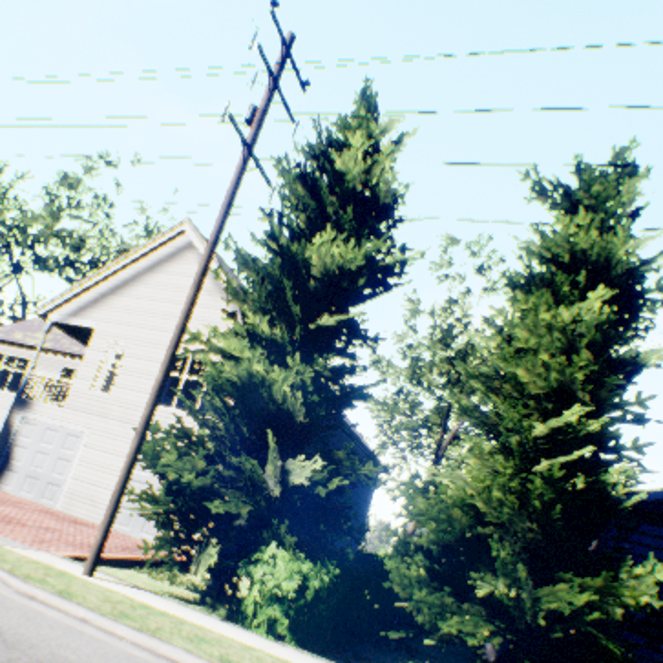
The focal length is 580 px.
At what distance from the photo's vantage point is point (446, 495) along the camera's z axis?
10369mm

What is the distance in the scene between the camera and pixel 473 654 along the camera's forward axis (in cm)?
1423

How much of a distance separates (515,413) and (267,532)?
209 inches

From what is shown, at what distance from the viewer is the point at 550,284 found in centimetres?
1142

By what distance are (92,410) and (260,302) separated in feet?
35.2

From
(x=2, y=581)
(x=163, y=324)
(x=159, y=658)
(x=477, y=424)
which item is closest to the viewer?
(x=159, y=658)

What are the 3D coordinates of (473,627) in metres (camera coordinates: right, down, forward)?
(2.15, 4.45, 8.26)

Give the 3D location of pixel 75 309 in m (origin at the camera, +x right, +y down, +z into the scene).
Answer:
(-9.92, -0.73, 22.65)

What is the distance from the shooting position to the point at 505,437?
9237 mm

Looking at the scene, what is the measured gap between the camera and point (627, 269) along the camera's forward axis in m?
10.8

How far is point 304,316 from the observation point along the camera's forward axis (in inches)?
519

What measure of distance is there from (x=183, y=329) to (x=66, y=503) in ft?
37.2

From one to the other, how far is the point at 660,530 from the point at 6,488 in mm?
20370

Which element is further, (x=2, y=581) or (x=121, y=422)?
(x=121, y=422)

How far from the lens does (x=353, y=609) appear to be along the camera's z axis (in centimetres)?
1159

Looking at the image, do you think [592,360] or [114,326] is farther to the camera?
[114,326]

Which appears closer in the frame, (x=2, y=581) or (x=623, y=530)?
(x=2, y=581)

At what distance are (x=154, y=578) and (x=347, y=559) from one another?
5.13 metres

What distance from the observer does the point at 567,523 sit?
10.1 metres

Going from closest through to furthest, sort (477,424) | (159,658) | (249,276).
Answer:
(159,658) → (477,424) → (249,276)

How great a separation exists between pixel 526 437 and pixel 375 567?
5352mm

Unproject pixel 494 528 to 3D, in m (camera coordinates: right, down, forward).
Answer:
(2.70, 3.30, 9.43)

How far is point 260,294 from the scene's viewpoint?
12.9m
